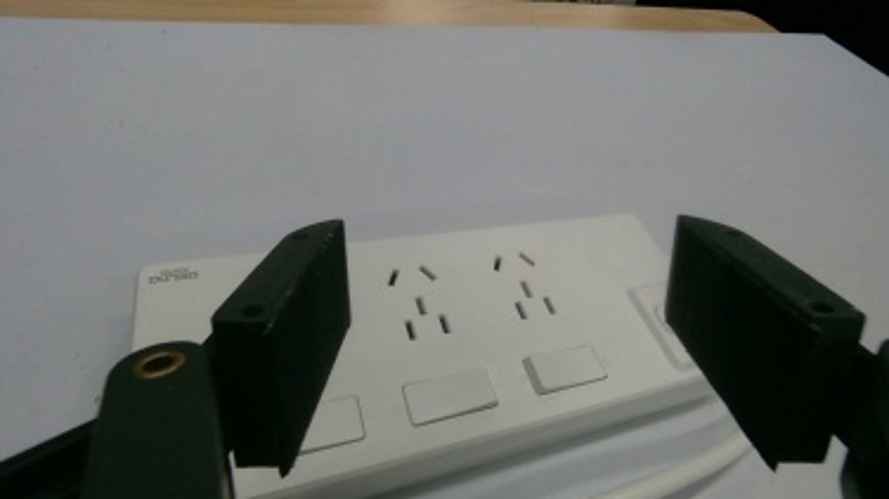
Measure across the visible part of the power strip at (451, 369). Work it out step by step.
True size ≈ 8.7 cm
Opposite edges: (413, 238), (479, 465)
Apparent size = √((479 - 413)² + (465 - 238)²) = 236 px
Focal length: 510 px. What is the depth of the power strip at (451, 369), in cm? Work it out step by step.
Distance = focal length · true size / apparent size = 510 · 8.7 / 236 = 18.8 cm
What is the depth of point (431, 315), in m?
0.185
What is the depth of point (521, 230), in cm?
22.5
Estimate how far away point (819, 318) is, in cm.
6.6
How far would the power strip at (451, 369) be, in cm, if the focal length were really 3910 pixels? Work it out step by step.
Distance = focal length · true size / apparent size = 3910 · 8.7 / 236 = 144.1 cm
